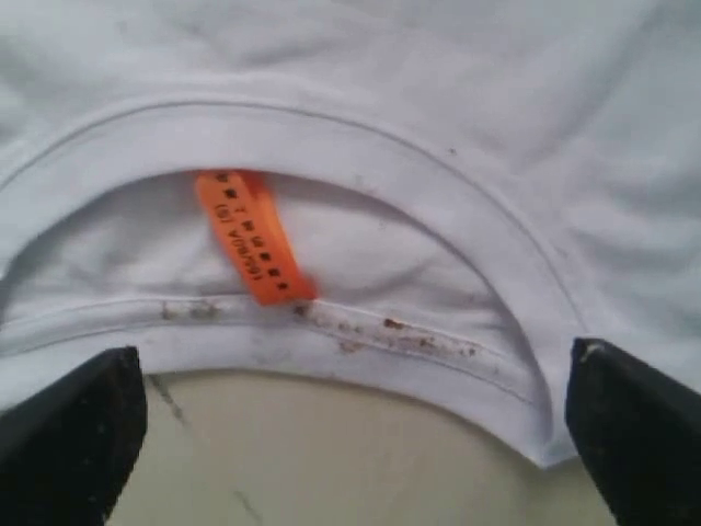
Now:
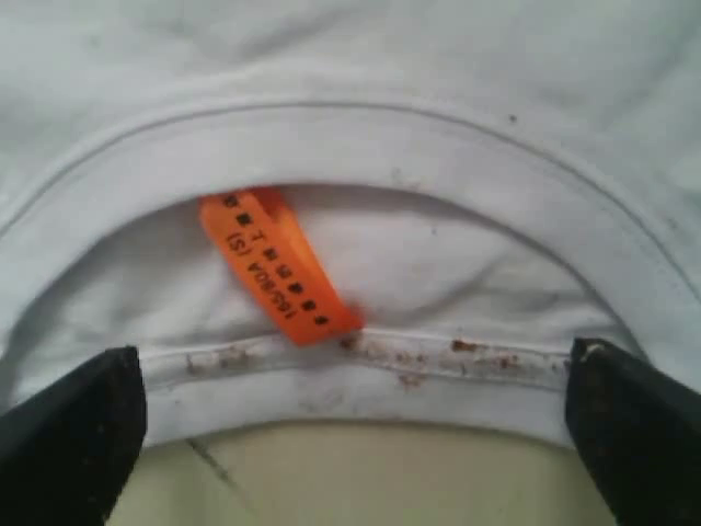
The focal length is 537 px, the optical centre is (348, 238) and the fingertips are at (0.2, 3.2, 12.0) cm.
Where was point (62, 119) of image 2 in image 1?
[89, 86]
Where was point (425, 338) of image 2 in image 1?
[363, 313]
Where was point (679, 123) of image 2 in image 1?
[576, 177]
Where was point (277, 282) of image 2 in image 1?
[251, 249]
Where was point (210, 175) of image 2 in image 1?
[208, 154]
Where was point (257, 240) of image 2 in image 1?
[239, 212]
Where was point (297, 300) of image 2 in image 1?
[265, 267]
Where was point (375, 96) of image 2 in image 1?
[349, 115]
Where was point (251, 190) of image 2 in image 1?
[239, 171]
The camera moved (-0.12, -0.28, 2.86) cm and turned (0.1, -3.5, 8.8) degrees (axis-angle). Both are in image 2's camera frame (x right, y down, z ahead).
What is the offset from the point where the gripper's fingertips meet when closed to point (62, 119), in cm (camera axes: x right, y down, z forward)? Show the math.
Same point in image 1: (89, 86)
Lens distortion: small
Corrected for the turn = (89, 86) rotated by (-0.1, 3.5, -8.8) degrees = (109, 129)
Disparity in x = 109 - 62 = 47 px
Pixels from centre = 109 - 348 = -239 px
Depth = (focal length · move right - pixels from centre · move ahead) / disparity = (537 · (-0.12) - (-239) · 2.86) / 47 = (-64.44 - (-683.54)) / 47 = 619.1 / 47 = 13.2 cm
Right of the camera = (x - centre x) · depth / focal length = (62 - 348) · 13.2 / 537 = -7.0 cm
Down from the camera = (y - centre y) · depth / focal length = (119 - 238) · 13.2 / 537 = -2.9 cm
From the fingertips = (right, down, depth) - fingertips = (-7.0, -2.9, 13.2) - (0.2, 3.2, 12.0) = (-7.2, -6.1, 1.2) cm
Between the fingers? no
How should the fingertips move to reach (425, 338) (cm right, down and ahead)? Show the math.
Same point in image 1: (363, 313)
Lens distortion: small
Corrected for the turn = (363, 313) rotated by (-0.1, 3.5, -8.8) degrees = (407, 309)
Disparity in y = 309 - 338 = -29 px
Pixels from centre = 309 - 238 = 71 px
Depth = (focal length · move down - pixels from centre · move ahead) / disparity = (537 · (-0.28) - 71 · 2.86) / (-29) = (-150.36 - 203.06) / (-29) = -353.42 / (-29) = 12.2 cm
Right of the camera = (x - centre x) · depth / focal length = (425 - 348) · 12.2 / 537 = 1.7 cm
Down from the camera = (y - centre y) · depth / focal length = (338 - 238) · 12.2 / 537 = 2.3 cm
From the fingertips = (right, down, depth) - fingertips = (1.7, 2.3, 12.2) - (0.2, 3.2, 12.0) = (1.5, -0.9, 0.2) cm
Between the fingers? maybe
